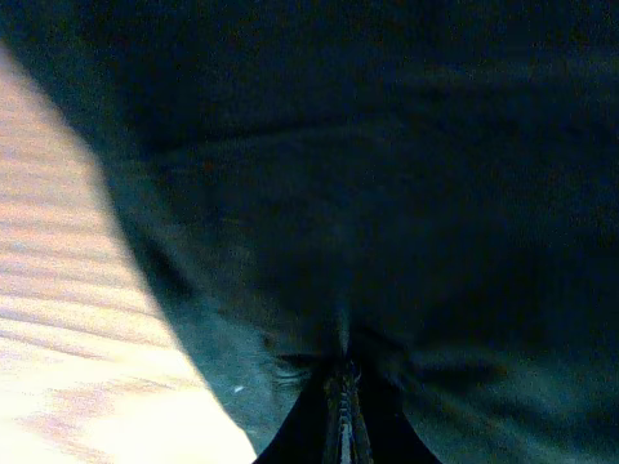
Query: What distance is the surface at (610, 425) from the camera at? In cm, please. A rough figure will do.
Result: 11
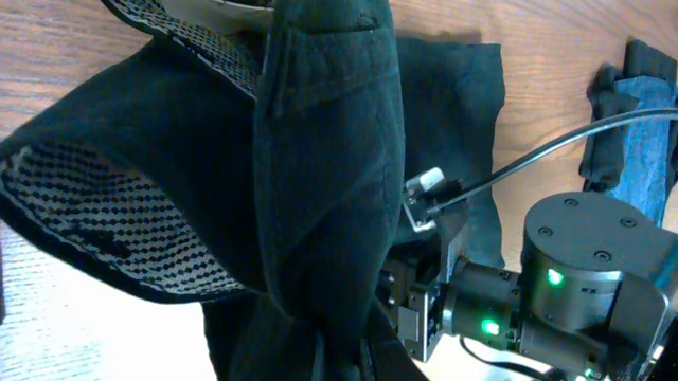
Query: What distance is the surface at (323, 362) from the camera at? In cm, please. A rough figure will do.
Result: 7
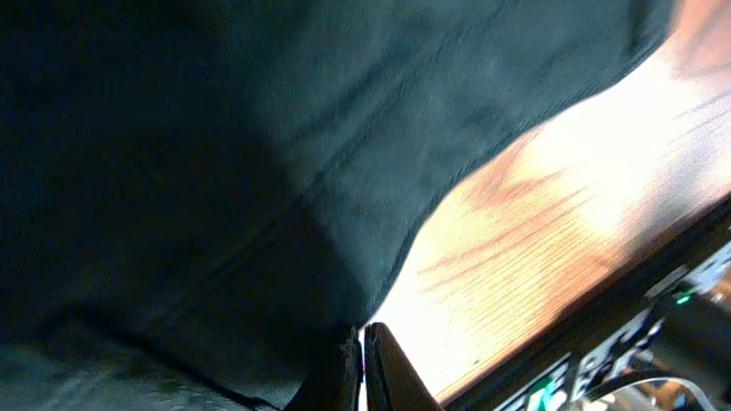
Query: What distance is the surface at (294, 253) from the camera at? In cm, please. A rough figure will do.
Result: 14
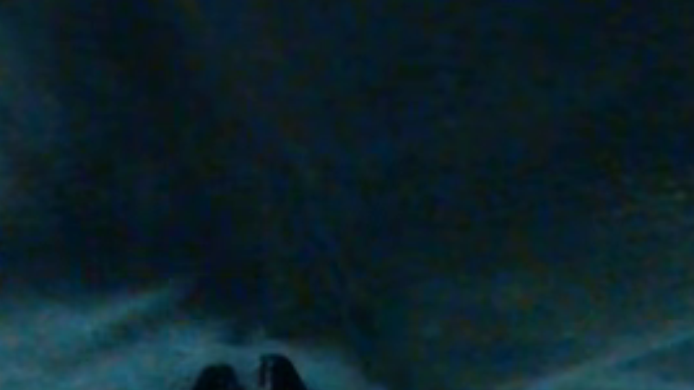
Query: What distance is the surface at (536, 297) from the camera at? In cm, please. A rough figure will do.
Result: 11
